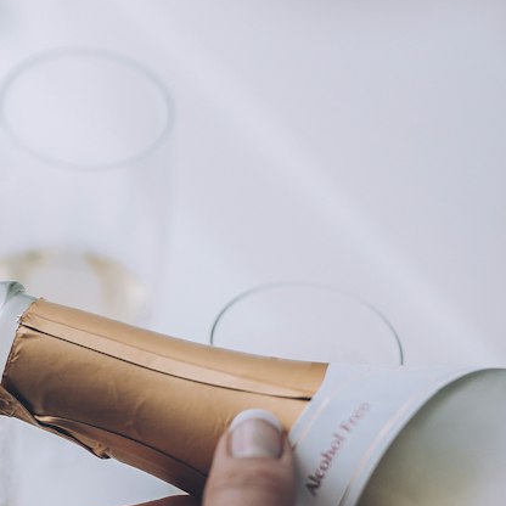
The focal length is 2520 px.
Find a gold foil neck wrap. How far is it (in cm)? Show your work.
Position in the image: (139, 391)
Endpoints: (4, 372), (299, 412)
Size in pixels = √((299 − 4)² + (412 − 372)²) = 298 px
Physical size ≈ 7.2 cm
Distance from the camera = focal length × physical size / size in pixels = 2520 × 7.2 / 298 = 60.9 cm
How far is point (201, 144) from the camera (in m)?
0.919
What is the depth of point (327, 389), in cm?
59.2
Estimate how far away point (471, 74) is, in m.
0.779
